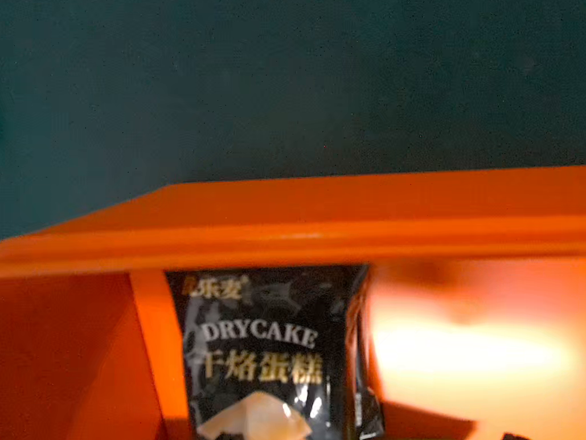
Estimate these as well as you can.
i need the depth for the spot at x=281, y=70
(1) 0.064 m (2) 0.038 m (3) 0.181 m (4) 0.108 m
4
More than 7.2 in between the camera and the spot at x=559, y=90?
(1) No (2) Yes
1
